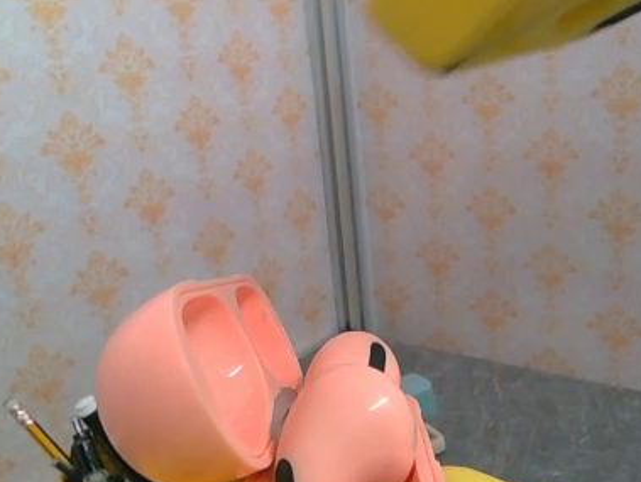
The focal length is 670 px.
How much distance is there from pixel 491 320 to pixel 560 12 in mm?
719

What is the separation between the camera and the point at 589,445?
55.5 cm

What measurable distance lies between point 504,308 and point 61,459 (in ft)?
1.745

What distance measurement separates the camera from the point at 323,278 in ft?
2.859

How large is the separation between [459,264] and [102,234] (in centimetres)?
40.9

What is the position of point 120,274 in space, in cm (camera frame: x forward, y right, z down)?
(63.0, -18.7, 3.2)

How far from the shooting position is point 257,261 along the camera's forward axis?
771mm

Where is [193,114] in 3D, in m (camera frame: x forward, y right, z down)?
(0.684, -0.128, -0.128)

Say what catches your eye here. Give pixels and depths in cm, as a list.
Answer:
- metal post [327, 88]: 81.3 cm

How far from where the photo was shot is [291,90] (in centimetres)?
79.3

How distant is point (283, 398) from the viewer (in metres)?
0.083

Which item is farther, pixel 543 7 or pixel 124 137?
pixel 124 137

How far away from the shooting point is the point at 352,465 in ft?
0.218

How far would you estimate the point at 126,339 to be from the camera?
0.214ft

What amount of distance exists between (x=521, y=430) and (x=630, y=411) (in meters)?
0.105

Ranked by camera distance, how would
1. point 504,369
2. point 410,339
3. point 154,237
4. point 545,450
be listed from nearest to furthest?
1. point 545,450
2. point 154,237
3. point 504,369
4. point 410,339

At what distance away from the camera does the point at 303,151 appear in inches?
32.22

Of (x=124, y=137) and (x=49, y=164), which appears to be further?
(x=124, y=137)
